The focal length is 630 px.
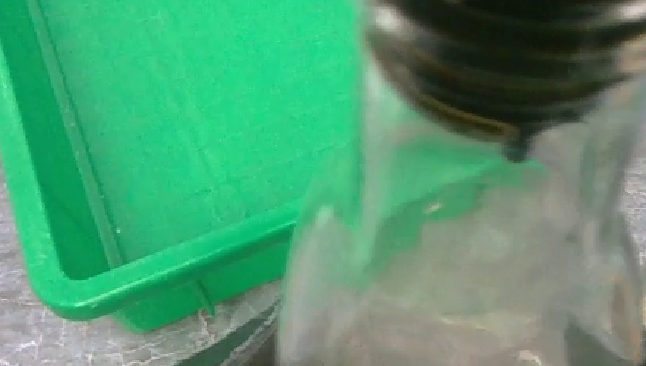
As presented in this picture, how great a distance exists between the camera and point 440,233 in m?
0.071

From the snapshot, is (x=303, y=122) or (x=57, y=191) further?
(x=303, y=122)

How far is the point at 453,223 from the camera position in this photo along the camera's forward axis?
71mm

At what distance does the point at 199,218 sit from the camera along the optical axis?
1.068 ft

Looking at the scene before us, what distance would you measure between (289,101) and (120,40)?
113 mm

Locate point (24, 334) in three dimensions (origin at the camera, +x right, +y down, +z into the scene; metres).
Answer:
(-0.128, 0.067, 0.302)

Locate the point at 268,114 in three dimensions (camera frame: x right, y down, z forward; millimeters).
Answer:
(-28, -37, 364)

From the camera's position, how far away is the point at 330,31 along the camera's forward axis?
40.2cm

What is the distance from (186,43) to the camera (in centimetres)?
40.3

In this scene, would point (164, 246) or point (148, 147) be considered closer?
point (164, 246)

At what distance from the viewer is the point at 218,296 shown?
29.0 cm

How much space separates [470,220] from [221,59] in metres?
0.339

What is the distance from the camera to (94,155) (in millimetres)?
356

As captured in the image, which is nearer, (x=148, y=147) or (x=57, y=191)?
(x=57, y=191)

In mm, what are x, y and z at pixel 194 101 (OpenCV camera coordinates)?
(-69, -44, 374)

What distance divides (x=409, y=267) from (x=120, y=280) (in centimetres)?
18.9

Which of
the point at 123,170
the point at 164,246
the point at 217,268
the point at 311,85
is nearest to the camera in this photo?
the point at 217,268

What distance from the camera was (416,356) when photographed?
70 mm

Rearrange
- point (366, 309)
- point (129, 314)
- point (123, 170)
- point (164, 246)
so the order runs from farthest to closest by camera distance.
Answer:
1. point (123, 170)
2. point (164, 246)
3. point (129, 314)
4. point (366, 309)

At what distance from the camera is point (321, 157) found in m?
0.343

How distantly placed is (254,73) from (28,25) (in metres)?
0.128

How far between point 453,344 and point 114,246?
0.271 metres
